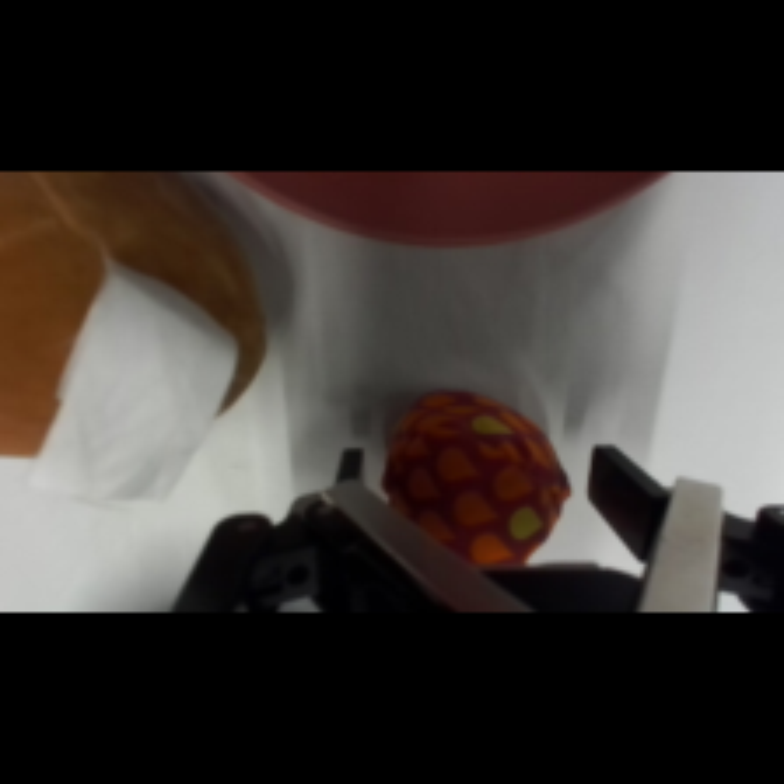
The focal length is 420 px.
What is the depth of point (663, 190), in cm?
14.6
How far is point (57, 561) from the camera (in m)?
0.18
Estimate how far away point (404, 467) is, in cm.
12.9
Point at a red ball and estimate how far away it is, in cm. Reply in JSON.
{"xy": [477, 477], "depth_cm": 12.0}
